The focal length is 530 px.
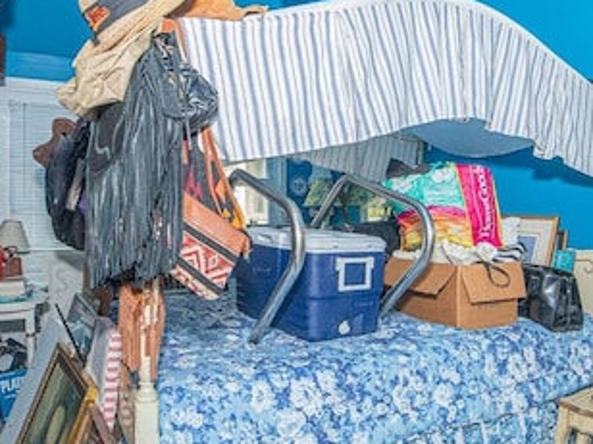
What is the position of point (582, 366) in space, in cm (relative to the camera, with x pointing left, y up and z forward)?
(-129, -65, 232)

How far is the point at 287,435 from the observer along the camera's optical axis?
5.37ft

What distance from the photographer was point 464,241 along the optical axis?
7.60 ft

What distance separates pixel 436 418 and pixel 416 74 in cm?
123

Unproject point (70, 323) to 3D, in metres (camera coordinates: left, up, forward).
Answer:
(1.07, -0.49, 2.59)

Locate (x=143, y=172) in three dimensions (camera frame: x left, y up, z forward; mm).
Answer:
(370, 123, 1324)

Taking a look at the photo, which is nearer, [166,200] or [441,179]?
[166,200]

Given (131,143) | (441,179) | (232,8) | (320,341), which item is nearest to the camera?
(131,143)

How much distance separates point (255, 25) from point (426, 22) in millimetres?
633

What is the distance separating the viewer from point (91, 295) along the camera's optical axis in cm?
257

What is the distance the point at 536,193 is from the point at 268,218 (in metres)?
2.74

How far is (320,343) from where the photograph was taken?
1.99m

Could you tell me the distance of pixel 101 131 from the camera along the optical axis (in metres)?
1.52

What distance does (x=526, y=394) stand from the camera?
213 cm

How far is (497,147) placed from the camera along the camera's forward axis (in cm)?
301

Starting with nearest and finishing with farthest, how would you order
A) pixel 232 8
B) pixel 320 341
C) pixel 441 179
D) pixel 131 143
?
pixel 131 143
pixel 232 8
pixel 320 341
pixel 441 179

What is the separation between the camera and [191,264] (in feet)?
4.63

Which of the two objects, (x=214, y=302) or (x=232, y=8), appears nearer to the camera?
(x=232, y=8)

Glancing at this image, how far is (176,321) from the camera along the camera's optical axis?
2.36 m

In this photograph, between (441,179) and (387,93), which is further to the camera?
(441,179)

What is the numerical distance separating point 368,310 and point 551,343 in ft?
2.80

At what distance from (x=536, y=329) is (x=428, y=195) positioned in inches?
29.9

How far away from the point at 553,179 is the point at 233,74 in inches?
87.7
